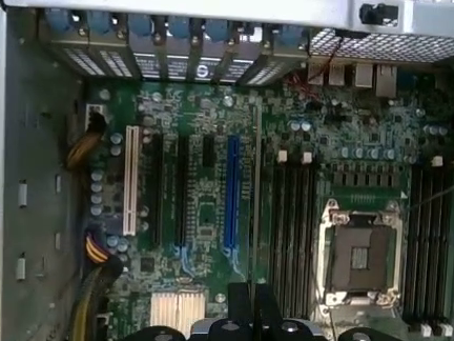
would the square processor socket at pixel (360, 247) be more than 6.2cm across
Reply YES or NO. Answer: NO
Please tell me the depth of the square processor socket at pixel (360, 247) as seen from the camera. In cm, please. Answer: 36.0cm
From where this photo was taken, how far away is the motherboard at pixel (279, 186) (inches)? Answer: 13.7in
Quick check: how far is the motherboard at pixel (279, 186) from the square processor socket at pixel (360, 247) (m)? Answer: 0.092m
